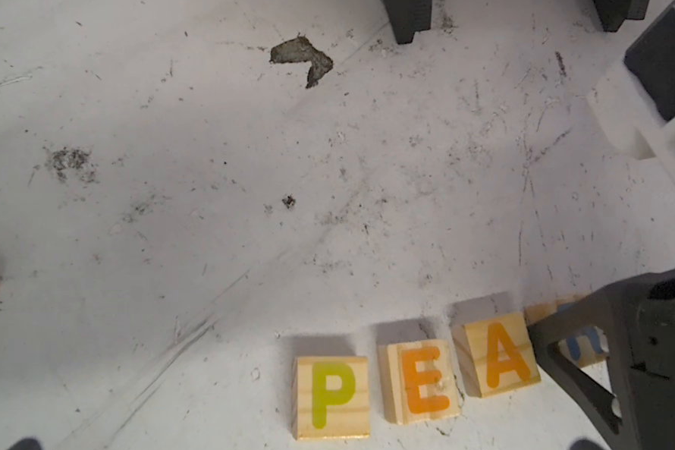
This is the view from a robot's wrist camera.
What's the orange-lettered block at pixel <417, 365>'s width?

3.2 centimeters

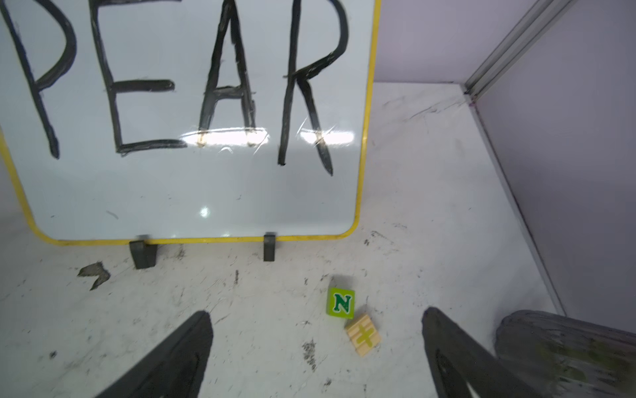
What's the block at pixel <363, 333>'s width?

3.2 centimeters

